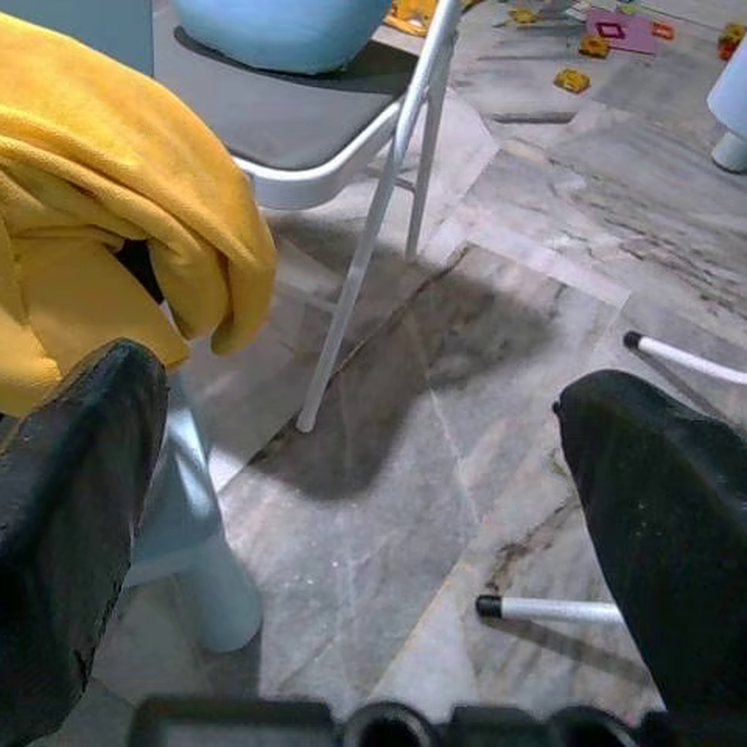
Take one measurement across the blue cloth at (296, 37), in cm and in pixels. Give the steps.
Actual size ≈ 22.8 cm
Edge pixels: (193, 37), (369, 37)
Size in pixels = 369 - 193 = 176 px
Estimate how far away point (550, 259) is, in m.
1.220
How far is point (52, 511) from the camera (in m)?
0.061
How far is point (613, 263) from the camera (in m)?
1.226
